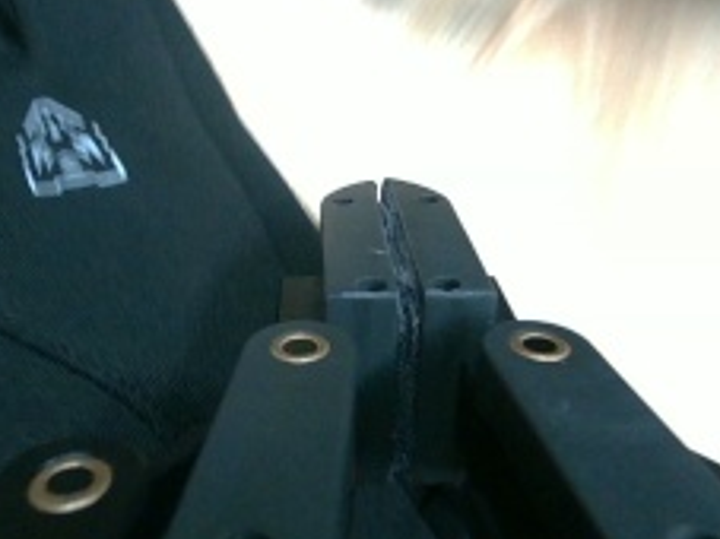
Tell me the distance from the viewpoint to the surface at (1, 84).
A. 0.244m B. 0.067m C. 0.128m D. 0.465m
C
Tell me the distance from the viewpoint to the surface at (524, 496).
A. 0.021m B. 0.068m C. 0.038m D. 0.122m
B
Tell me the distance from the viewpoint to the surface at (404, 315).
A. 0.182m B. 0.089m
B
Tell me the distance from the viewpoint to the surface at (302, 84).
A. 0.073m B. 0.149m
B
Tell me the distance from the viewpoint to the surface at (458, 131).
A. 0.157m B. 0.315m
A
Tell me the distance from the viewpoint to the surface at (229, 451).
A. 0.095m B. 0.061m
B
